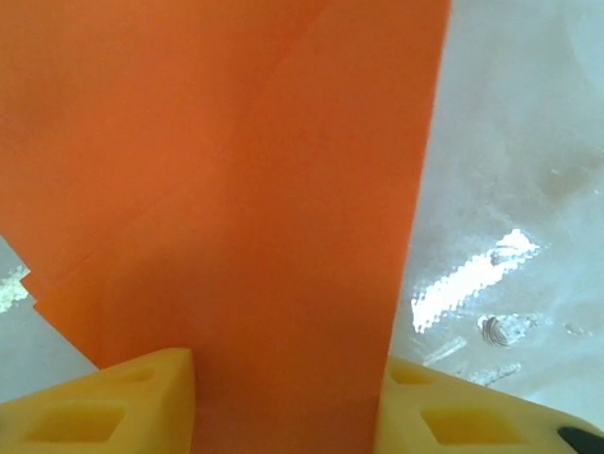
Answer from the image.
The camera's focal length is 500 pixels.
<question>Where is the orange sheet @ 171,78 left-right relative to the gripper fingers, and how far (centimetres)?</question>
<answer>Left by 1.8 centimetres</answer>
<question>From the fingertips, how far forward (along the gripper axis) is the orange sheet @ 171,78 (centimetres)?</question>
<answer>Approx. 1.9 centimetres</answer>
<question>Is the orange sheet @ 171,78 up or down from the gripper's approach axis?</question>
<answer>Up</answer>
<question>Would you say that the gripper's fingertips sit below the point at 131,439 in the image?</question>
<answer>No</answer>
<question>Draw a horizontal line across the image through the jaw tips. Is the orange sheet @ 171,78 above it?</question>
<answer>Yes</answer>
